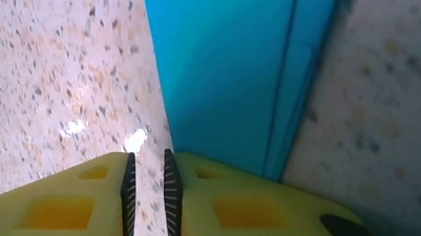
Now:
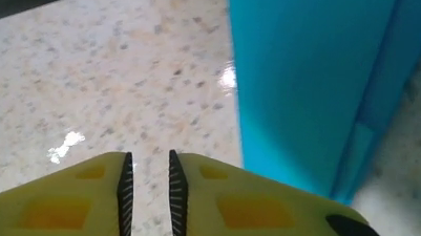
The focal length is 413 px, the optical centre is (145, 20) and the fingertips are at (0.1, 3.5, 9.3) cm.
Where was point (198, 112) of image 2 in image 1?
[117, 59]
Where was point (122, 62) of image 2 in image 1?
[40, 8]
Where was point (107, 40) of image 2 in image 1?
out of view
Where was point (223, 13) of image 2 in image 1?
out of view
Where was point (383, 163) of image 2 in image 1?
[319, 105]
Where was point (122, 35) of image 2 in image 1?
out of view
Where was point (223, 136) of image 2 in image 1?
[143, 86]
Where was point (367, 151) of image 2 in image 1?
[305, 79]
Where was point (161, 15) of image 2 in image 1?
out of view
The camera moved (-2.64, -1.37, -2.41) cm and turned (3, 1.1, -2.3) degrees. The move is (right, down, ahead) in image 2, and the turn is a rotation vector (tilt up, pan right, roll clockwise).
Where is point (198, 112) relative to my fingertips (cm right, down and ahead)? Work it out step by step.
Same point in image 1: (117, 59)
Lens distortion: small
Without the rotation = (117, 59) rotated by (-3, -1.1, 2.3) degrees = (107, 80)
Disparity in x = 107 − 198 = -91 px
Pixels from centre = 107 − 145 = -38 px
Depth = (focal length × move right − pixels from centre × move ahead) / disparity = (413 × (-2.64) − (-38) × (-2.41)) / (-91) = (-1090.32 − 91.58) / (-91) = -1181.9 / (-91) = 13.0 cm
Right of the camera = (x − centre x) × depth / focal length = (198 − 145) × 13.0 / 413 = 1.7 cm
Down from the camera = (y − centre y) × depth / focal length = (112 − 20) × 13.0 / 413 = 2.9 cm
Offset = (right, down, depth) − fingertips = (1.7, 2.9, 13.0) − (0.1, 3.5, 9.3) = (1.6, -0.6, 3.7) cm
Between the fingers? no
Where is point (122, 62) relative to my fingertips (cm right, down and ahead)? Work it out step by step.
Same point in image 1: (40, 8)
Lens distortion: small
Without the rotation = (40, 8) rotated by (-3, -1.1, 2.3) degrees = (32, 25)
Disparity in x = 32 − 122 = -90 px
Pixels from centre = 32 − 145 = -113 px
Depth = (focal length × move right − pixels from centre × move ahead) / disparity = (413 × (-2.64) − (-113) × (-2.41)) / (-90) = (-1090.32 − 272.33) / (-90) = -1362.65 / (-90) = 15.1 cm
Right of the camera = (x − centre x) × depth / focal length = (122 − 145) × 15.1 / 413 = -0.8 cm
Down from the camera = (y − centre y) × depth / focal length = (62 − 20) × 15.1 / 413 = 1.5 cm
Offset = (right, down, depth) − fingertips = (-0.8, 1.5, 15.1) − (0.1, 3.5, 9.3) = (-0.9, -2.0, 5.8) cm
Between the fingers? no
